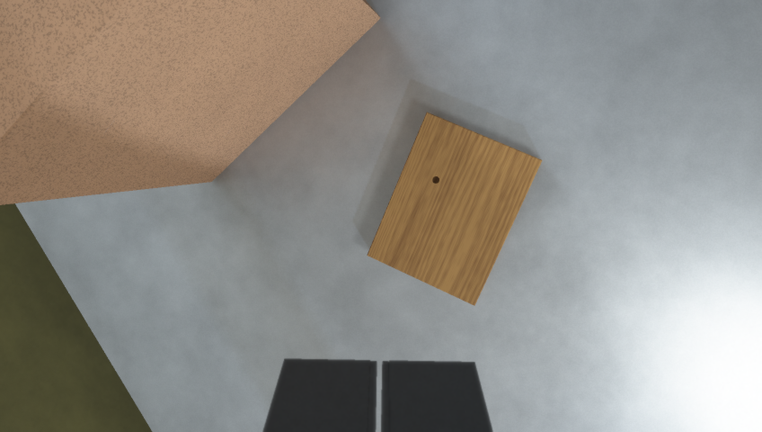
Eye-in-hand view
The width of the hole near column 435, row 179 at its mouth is 5 millimetres.
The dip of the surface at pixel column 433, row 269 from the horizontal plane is 0°.
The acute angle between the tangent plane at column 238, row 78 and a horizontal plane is 90°.
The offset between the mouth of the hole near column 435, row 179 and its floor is 4 millimetres.
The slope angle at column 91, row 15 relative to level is 0°.
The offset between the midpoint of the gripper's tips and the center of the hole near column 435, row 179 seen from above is 34 millimetres.
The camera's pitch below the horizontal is 76°.
